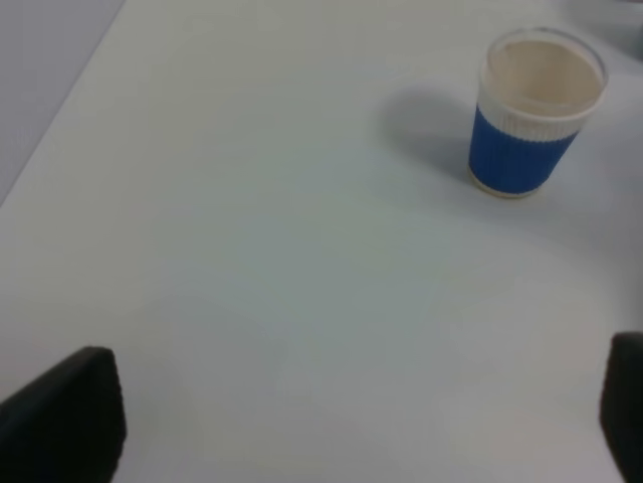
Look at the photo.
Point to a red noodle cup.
I don't see any red noodle cup in this image.

Can the camera see the blue paper cup right now?
Yes.

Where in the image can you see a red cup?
This image doesn't seem to have a red cup in it.

